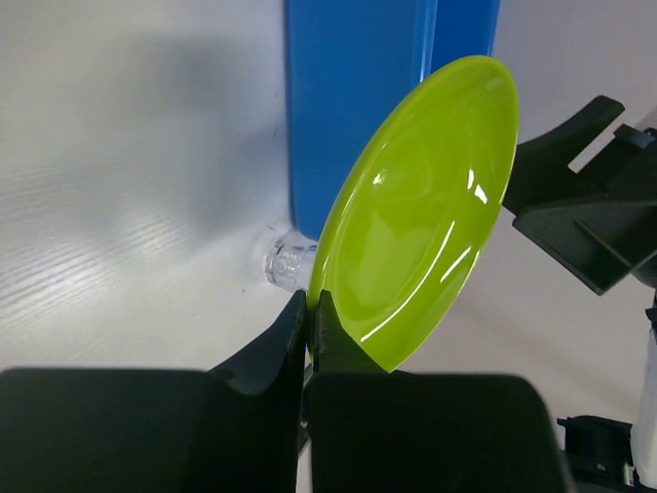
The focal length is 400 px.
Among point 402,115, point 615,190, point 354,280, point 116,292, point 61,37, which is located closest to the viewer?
point 402,115

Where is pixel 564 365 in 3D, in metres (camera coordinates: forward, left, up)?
(0.772, -0.455, -0.222)

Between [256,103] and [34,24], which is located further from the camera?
[256,103]

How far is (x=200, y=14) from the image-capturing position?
0.934 feet

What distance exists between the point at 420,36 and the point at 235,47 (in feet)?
0.477

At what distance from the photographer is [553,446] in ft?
0.102

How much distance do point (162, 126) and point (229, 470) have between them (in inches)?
10.96

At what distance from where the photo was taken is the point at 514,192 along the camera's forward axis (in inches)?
11.51

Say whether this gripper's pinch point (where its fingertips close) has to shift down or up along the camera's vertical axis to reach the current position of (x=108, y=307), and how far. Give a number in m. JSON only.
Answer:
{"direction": "down", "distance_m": 0.022}

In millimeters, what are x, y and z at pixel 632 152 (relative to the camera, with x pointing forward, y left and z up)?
(266, -203, 65)

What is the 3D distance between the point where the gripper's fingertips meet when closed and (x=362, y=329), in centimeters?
5.8

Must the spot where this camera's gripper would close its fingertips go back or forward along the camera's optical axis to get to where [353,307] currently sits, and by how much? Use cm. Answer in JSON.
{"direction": "forward", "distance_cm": 3.9}

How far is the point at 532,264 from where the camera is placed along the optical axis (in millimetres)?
719

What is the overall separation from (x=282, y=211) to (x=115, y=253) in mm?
203

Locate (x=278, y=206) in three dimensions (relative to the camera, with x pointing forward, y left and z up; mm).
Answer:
(432, 53, 46)

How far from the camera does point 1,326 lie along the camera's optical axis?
0.692ft

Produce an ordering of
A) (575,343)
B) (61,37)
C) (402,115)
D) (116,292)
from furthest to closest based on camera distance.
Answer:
(575,343) → (116,292) → (61,37) → (402,115)

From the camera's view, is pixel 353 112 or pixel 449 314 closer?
pixel 353 112

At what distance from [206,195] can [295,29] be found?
0.176m

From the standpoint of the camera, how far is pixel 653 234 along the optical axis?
23.1cm

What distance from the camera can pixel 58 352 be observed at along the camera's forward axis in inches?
9.54

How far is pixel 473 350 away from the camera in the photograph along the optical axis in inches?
33.43

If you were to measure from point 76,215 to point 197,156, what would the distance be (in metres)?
0.104

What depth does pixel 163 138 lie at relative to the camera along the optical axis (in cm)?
28.0

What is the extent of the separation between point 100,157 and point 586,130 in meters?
0.320

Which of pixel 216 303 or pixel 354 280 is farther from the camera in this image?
pixel 216 303

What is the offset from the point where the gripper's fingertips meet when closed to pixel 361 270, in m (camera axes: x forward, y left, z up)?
(0.035, -0.021, 0.007)
